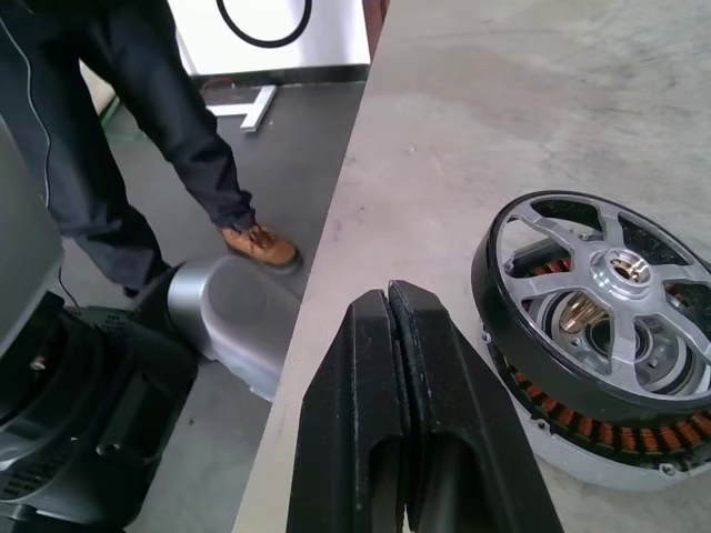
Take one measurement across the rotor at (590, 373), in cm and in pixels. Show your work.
True span ≈ 9.7 cm
Edge pixels: (590, 195), (590, 482)
Apparent span = 482 − 195 = 287 px
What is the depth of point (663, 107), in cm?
25.6
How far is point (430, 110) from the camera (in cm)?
29.0
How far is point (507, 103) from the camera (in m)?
0.280
